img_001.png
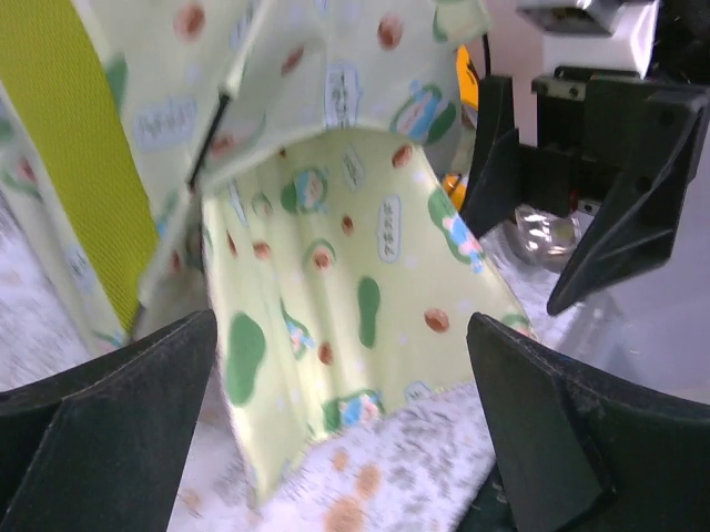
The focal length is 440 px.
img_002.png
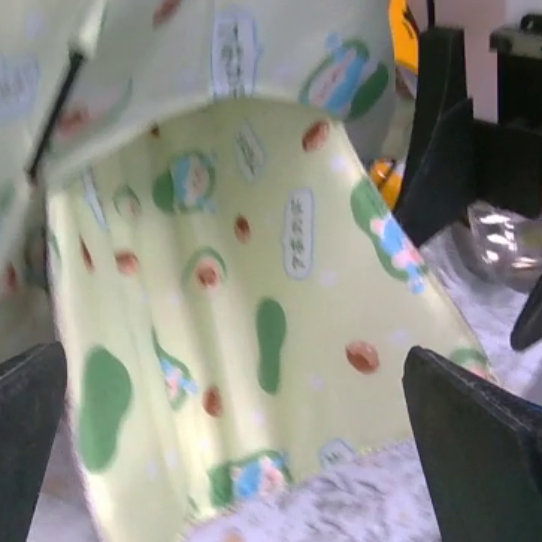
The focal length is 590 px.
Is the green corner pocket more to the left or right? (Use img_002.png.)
Left.
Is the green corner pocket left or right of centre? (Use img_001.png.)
Left.
